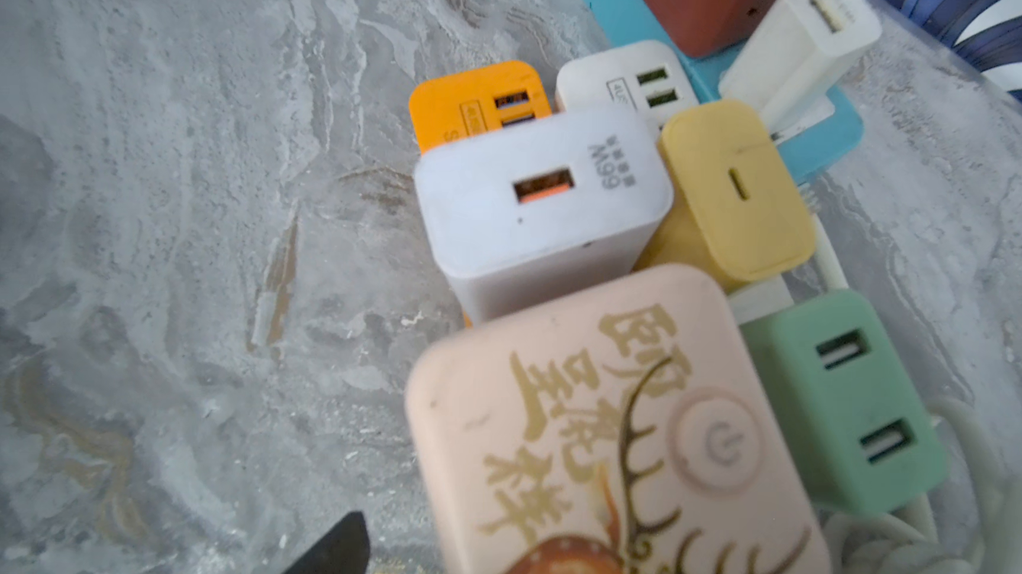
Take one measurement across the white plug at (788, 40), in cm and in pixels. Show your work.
Actual span ≈ 2.9 cm
Edges: (764, 17), (834, 84)
Span in pixels = √((834 − 764)² + (84 − 17)²) = 97 px
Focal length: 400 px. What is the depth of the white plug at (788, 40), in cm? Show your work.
Distance = focal length × actual span / span in pixels = 400 × 2.9 / 97 = 12.0 cm
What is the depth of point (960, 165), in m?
0.195
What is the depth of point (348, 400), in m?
0.146
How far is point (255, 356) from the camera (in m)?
0.147
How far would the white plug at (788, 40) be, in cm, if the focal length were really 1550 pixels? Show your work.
Distance = focal length × actual span / span in pixels = 1550 × 2.9 / 97 = 46.3 cm
